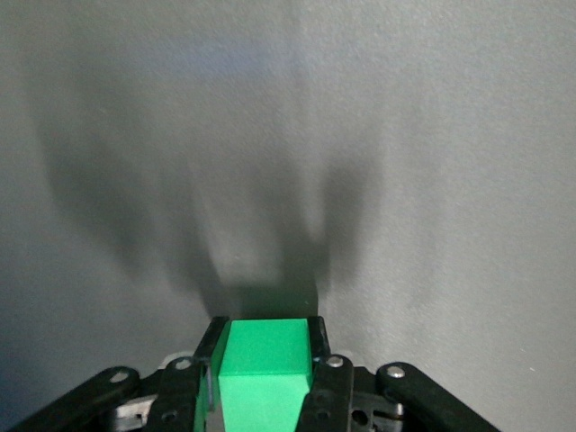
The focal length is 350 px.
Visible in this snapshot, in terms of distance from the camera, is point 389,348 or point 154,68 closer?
point 154,68

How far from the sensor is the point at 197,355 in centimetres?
12.5

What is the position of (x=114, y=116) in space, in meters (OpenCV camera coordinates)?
(-0.072, -0.042, 0.142)

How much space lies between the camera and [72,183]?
0.493ft

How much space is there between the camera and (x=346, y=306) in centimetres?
16.1

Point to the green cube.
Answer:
(265, 372)

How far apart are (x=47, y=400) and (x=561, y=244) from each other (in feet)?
0.858

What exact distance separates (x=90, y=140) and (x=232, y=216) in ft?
0.220

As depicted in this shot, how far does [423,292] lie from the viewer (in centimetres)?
15.8

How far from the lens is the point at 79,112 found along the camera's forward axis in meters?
0.142

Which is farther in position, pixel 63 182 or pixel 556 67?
pixel 63 182

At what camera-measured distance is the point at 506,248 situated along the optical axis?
5.92 inches

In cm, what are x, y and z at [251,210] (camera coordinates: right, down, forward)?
(-1.7, -0.4, 15.1)

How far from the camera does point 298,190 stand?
0.483 ft

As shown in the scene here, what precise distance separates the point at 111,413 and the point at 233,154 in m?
0.099

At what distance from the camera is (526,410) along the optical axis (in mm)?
173

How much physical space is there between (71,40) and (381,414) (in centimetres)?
17.3

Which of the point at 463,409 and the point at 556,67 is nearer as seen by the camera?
the point at 463,409
